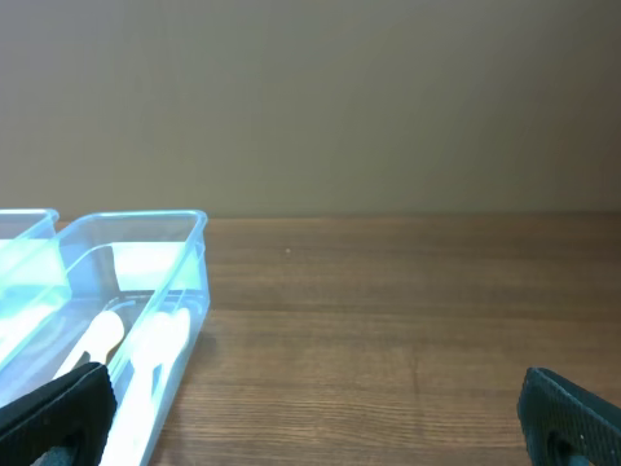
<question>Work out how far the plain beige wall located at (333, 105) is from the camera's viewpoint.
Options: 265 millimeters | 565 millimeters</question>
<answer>565 millimeters</answer>
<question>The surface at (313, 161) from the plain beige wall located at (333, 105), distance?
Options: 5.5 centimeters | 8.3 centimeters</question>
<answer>8.3 centimeters</answer>
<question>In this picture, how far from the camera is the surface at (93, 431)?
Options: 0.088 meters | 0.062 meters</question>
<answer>0.088 meters</answer>
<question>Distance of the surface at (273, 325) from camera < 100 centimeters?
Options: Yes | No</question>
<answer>Yes</answer>
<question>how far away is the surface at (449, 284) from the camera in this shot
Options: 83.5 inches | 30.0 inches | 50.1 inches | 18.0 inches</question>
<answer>18.0 inches</answer>
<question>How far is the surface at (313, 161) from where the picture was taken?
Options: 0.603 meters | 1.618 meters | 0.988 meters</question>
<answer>0.603 meters</answer>
